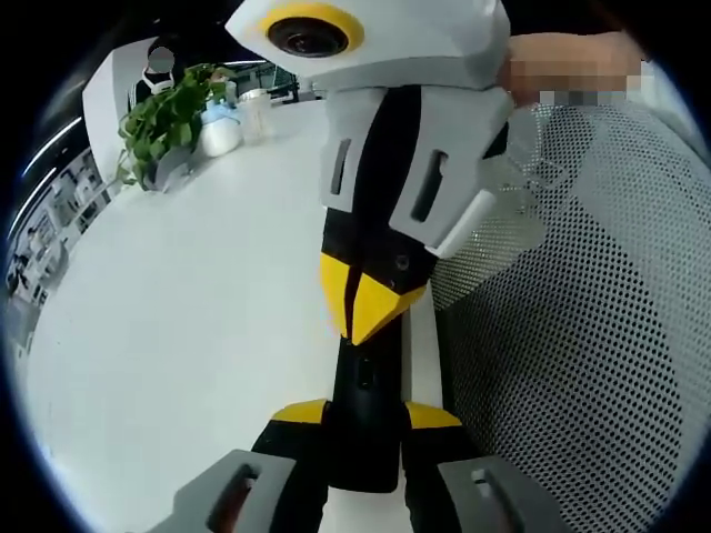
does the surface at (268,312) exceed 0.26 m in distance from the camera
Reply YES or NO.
NO

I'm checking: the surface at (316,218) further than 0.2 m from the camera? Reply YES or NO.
YES

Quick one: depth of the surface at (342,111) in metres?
0.089 m

